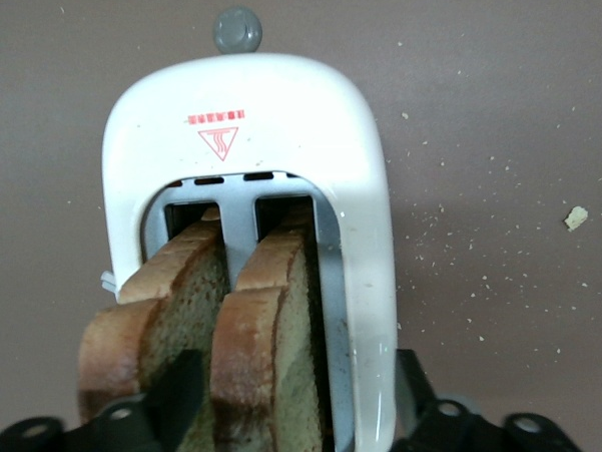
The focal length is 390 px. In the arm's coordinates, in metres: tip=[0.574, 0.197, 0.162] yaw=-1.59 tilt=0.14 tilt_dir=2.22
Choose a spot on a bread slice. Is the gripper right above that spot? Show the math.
Bread slice: pixel (265, 342)
Where the gripper would land: (299, 362)
Offset right in the picture ≈ -0.003 m
Offset up in the picture ≈ 0.031 m
Picture right, in the arm's axes = (cos(yaw), sin(yaw)) = (cos(-1.59), sin(-1.59)) = (-0.019, -1.000)
Picture up, in the arm's axes = (-sin(yaw), cos(yaw)) = (1.000, -0.019)
Move = offset right × picture right + offset up × picture up = -0.003 × (-0.019, -1.000) + 0.031 × (1.000, -0.019) = (0.031, 0.002) m
New position = tip + move = (0.574, 0.197) + (0.031, 0.002) = (0.605, 0.199) m
Distance to move = √(0.031² + 0.002²) = 0.031 m
Lined up (within 0.02 m)? 0.031 ≥ 0.02, so no
